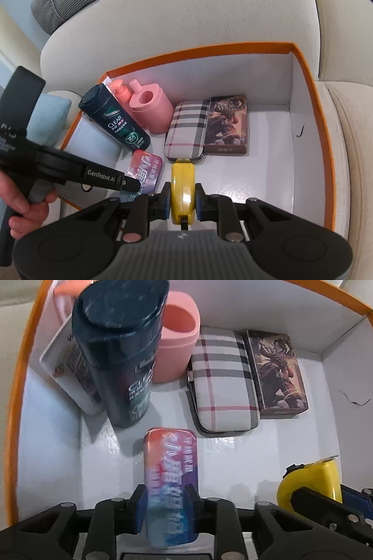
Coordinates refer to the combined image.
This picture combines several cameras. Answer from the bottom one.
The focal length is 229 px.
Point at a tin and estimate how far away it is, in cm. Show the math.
Pixel: (171, 485)
Edge pixels: (171, 428), (171, 546)
Span in pixels = 546 - 428 = 118 px
Real span ≈ 8.7 cm
Depth = focal length × real span / span in pixels = 229 × 8.7 / 118 = 16.9 cm
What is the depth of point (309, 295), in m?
0.145
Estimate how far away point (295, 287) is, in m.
0.139
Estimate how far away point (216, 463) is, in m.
0.197
